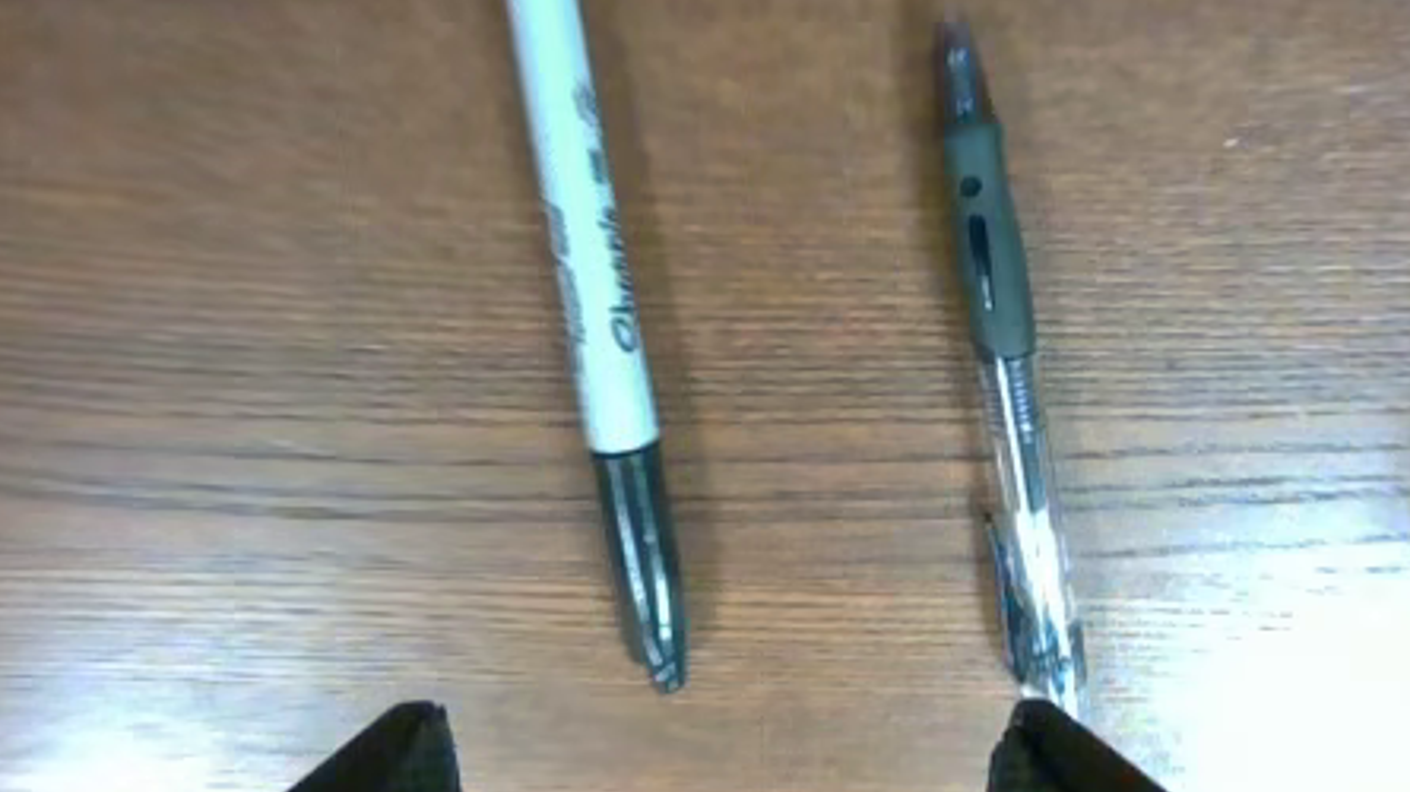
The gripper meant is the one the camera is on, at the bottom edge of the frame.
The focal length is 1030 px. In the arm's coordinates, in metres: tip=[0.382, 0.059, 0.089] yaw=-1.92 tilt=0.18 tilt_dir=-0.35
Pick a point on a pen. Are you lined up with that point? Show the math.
Pen: at (562, 106)
Spot straight below the gripper: (740, 428)
Gap right in the image ≈ -0.029 m
Gap up in the image ≈ 0.057 m
Image right, in the arm's axes = (cos(yaw), sin(yaw)) = (cos(-1.92), sin(-1.92)) = (-0.342, -0.940)
Image up, in the arm's axes = (-sin(yaw), cos(yaw)) = (0.940, -0.342)
Move = gap right · image right + gap up · image up = -0.029 · (-0.342, -0.940) + 0.057 · (0.940, -0.342) = (0.063, 0.008) m
Goal = tip + move = (0.382, 0.059) + (0.063, 0.008) = (0.445, 0.067) m
Distance to move = √(0.063² + 0.008²) = 0.064 m
Lined up (within 0.02 m)? 0.064 ≥ 0.02, so no
